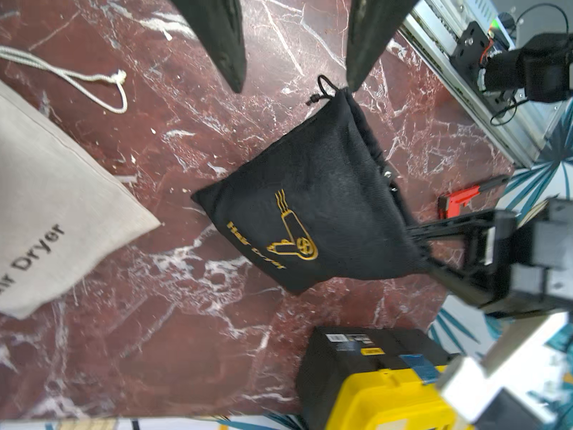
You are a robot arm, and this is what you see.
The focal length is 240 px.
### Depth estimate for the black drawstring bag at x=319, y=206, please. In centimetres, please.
I'd say 22.4 cm.

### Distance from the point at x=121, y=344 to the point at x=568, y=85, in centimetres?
74.1 cm

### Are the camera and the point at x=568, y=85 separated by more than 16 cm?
yes

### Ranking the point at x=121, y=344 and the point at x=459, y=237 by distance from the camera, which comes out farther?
I'd go with the point at x=121, y=344.

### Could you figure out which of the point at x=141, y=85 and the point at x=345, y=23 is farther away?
The point at x=345, y=23 is further.

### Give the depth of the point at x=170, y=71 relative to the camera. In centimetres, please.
It's roughly 29.7 cm from the lens.

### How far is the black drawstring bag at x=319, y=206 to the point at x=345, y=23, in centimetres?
Around 28.8 cm.

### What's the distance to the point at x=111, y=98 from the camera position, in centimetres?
Roughly 28.5 cm.

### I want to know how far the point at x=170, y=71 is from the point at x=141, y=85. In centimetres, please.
Around 3.6 cm.

